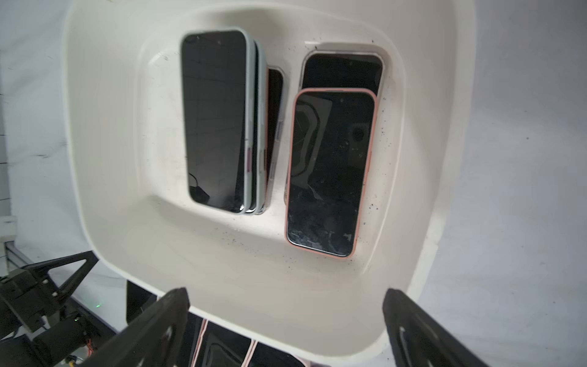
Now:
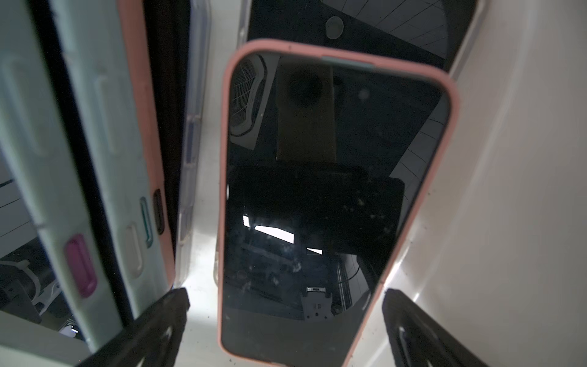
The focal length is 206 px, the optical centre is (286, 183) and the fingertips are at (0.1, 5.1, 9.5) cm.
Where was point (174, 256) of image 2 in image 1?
[266, 188]
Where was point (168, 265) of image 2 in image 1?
[264, 188]
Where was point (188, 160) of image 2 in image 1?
[277, 138]
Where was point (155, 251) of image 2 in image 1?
[262, 176]
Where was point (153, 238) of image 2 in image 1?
[262, 170]
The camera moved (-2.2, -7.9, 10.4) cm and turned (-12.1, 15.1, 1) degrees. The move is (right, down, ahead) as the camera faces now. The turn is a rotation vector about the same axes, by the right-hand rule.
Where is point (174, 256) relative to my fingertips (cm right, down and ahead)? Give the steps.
Match in image 1: (266, 188)
Lens distortion: small
With the camera's turn undone = (266, 188) rotated by (12.1, -15.1, -1) degrees = (207, 144)
Parallax in y = 144 − 256 = -112 px
Pixels from centre = 144 − 183 = -39 px
Depth = (focal length × move down − pixels from centre × move ahead) / parallax = (206 × (-7.9) − (-39) × 10.4) / (-112) = (-1627.4 − (-405.6)) / (-112) = -1221.8 / (-112) = 10.9 cm
Right of the camera ≈ -5.9 cm
Down from the camera ≈ 3.6 cm
Offset = (right, down, depth) − fingertips = (-5.9, 3.6, 10.9) − (0.1, 5.1, 9.5) = (-6.0, -1.5, 1.4) cm
Would the fingertips close on that exact spot? no
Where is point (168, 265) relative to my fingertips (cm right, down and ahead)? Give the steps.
Match in image 1: (264, 188)
Lens distortion: small
With the camera's turn undone = (264, 188) rotated by (12.1, -15.1, -1) degrees = (205, 144)
Parallax in y = 144 − 265 = -121 px
Pixels from centre = 144 − 183 = -39 px
Depth = (focal length × move down − pixels from centre × move ahead) / parallax = (206 × (-7.9) − (-39) × 10.4) / (-121) = (-1627.4 − (-405.6)) / (-121) = -1221.8 / (-121) = 10.1 cm
Right of the camera ≈ -5.8 cm
Down from the camera ≈ 3.8 cm
Offset = (right, down, depth) − fingertips = (-5.8, 3.8, 10.1) − (0.1, 5.1, 9.5) = (-5.9, -1.3, 0.6) cm
Would the fingertips close on that exact spot? no
